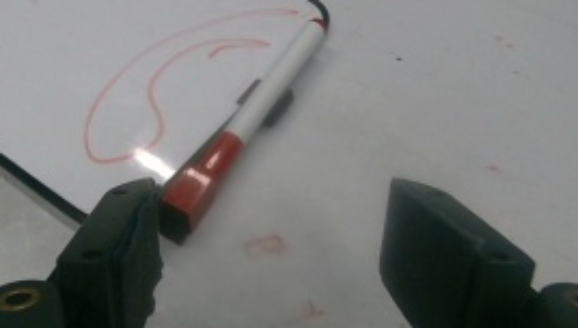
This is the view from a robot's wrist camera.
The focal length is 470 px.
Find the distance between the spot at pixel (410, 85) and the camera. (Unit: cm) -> About 22.5 centimeters.
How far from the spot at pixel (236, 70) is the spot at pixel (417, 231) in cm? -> About 14.0 centimeters.
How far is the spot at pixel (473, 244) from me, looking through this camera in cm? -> About 8.0 centimeters.
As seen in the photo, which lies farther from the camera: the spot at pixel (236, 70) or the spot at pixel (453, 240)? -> The spot at pixel (236, 70).
